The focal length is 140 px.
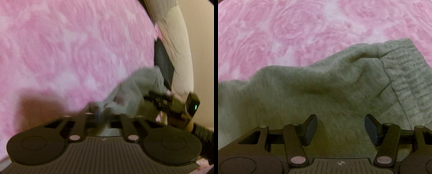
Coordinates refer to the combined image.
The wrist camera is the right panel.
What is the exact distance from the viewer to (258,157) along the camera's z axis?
0.189ft

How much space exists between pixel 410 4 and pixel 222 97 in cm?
36.4

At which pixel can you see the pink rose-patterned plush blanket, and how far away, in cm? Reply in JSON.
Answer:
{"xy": [322, 6], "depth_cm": 25.5}

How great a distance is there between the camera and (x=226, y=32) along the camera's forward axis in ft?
0.98

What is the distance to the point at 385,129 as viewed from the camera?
9.0cm

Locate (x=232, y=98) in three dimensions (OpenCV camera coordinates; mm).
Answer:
(-122, 16, 163)

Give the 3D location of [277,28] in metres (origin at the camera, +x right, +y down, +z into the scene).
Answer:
(-0.094, -0.112, 0.257)

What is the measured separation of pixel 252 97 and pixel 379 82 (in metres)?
0.14

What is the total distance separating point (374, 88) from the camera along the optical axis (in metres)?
0.13

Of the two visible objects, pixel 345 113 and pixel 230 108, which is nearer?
pixel 345 113

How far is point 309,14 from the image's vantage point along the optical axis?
0.831 feet

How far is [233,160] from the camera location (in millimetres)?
51

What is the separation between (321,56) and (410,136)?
0.551 feet

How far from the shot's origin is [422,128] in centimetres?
7.5

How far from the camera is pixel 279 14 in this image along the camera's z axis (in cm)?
27.3

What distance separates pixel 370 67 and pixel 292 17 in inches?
8.05

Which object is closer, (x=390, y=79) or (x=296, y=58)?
(x=390, y=79)
